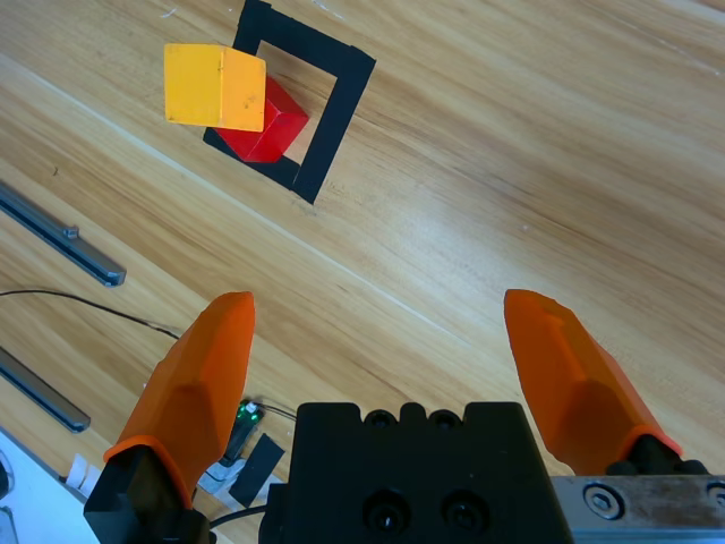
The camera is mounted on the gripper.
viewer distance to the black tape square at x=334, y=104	0.29 metres
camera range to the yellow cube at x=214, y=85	0.23 metres
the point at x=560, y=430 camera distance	0.11 metres
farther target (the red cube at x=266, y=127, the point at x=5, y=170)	The point at x=5, y=170
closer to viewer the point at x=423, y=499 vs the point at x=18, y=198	The point at x=423, y=499
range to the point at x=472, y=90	0.26 metres
